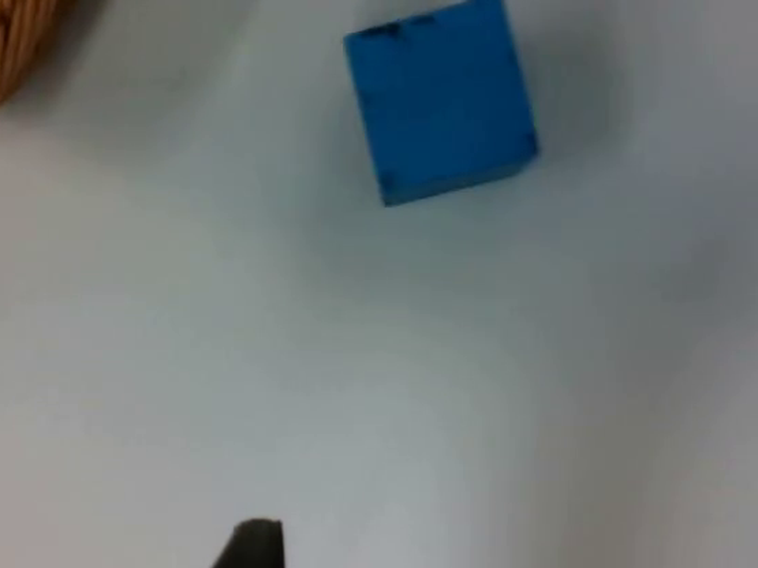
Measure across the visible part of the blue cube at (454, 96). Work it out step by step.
Physical span ≈ 4.9 cm
Edge pixels: (363, 120), (524, 79)
Apparent span = √((524 - 363)² + (120 - 79)²) = 166 px
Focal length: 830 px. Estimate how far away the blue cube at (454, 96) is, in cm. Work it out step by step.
Depth = focal length · physical span / apparent span = 830 · 4.9 / 166 = 24.5 cm
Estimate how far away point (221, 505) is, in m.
0.316
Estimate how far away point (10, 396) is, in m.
0.323
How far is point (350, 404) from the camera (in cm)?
30.9
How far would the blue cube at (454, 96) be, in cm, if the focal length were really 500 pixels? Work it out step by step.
Depth = focal length · physical span / apparent span = 500 · 4.9 / 166 = 14.8 cm
